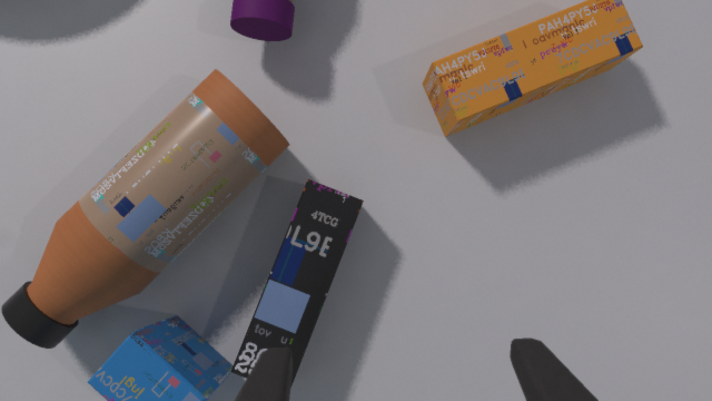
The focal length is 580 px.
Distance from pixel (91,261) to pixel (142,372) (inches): 2.1 inches
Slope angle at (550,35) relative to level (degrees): 0°
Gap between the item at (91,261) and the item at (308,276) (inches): 0.7 inches
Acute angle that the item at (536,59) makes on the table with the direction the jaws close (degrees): 20°
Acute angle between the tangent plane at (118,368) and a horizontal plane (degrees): 0°
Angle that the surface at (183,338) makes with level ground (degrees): 90°
